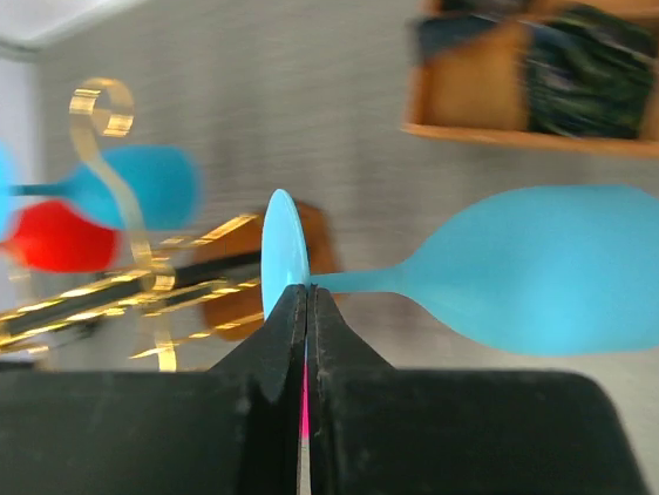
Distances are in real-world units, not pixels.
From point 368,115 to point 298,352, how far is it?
40.2 cm

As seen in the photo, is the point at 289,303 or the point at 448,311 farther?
the point at 448,311

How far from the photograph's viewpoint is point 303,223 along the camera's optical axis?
1.615 ft

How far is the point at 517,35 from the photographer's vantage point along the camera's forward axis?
1.238ft

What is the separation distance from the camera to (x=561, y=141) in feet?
1.082

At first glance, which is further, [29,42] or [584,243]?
[29,42]

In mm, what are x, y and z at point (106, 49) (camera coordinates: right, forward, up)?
(-339, 678, 300)

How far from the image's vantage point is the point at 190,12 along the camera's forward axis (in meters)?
0.580

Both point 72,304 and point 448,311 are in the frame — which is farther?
point 72,304

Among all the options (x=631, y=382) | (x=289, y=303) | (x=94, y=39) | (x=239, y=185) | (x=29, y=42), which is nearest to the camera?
(x=289, y=303)

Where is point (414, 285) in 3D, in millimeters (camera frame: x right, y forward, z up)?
(34, 186, -15)

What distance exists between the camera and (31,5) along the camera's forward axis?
65.5cm

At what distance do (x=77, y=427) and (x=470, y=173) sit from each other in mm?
414

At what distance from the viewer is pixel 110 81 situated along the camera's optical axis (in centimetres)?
67.1

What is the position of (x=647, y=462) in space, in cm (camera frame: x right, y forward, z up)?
(24.3, 35.9, -16.4)

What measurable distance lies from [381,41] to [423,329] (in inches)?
11.09

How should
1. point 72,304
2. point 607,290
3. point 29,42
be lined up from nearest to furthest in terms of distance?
point 607,290 < point 72,304 < point 29,42

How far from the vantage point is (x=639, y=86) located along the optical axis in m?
0.291

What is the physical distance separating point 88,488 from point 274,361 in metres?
0.056

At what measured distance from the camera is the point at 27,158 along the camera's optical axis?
0.826m

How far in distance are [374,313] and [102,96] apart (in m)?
0.536

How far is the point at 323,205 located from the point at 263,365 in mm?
418

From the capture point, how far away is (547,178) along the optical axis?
38.1 cm
